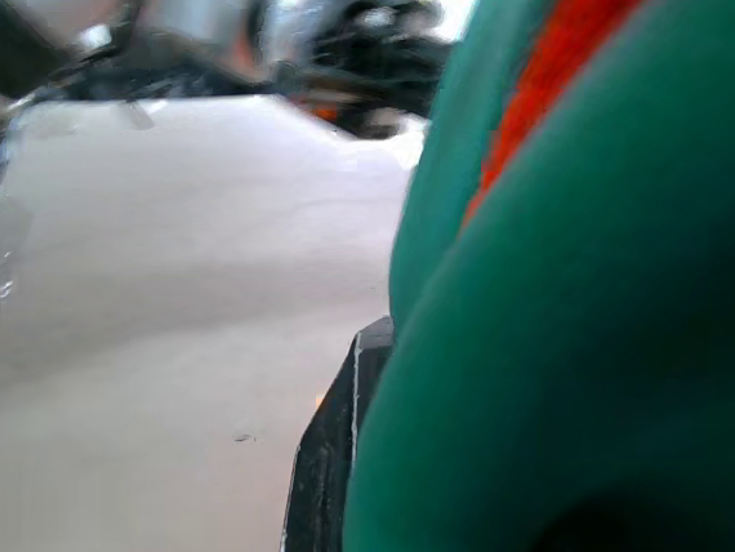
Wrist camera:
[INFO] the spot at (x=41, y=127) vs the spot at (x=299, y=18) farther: the spot at (x=41, y=127)
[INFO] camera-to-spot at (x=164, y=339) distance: 30 centimeters
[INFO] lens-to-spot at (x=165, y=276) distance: 35 centimeters
